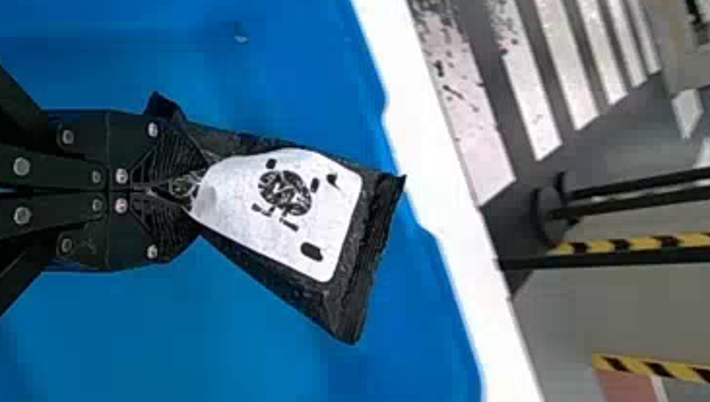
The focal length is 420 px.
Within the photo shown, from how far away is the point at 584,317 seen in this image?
2.32 metres

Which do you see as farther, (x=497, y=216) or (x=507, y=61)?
(x=507, y=61)

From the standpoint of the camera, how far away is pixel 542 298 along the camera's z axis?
2.13m

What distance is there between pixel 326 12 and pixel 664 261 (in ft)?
4.77

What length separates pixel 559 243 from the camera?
2331 mm

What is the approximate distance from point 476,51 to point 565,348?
158.1 cm

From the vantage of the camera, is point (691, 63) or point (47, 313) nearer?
point (47, 313)

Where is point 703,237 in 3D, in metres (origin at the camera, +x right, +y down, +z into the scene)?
(1.512, 0.159, 1.886)

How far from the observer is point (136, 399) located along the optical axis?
20.7cm

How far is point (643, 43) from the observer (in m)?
4.76

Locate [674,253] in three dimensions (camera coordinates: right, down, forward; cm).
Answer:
(95.1, 15.6, 129.1)

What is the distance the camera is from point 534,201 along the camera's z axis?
2254mm

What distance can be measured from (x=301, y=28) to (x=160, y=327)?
0.626 ft

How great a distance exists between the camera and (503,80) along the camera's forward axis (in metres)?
2.25

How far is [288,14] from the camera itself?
256 mm

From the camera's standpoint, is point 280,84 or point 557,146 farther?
point 557,146

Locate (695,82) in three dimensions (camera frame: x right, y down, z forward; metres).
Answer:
(4.304, -1.506, 5.435)

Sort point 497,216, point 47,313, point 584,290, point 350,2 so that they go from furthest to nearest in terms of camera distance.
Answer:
point 584,290 → point 497,216 → point 350,2 → point 47,313

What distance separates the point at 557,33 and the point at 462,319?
321.6 centimetres

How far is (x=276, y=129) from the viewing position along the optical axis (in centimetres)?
27.9

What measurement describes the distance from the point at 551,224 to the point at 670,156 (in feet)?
11.24

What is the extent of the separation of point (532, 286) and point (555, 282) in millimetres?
252

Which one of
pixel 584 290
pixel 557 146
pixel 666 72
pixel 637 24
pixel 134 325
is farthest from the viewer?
pixel 666 72
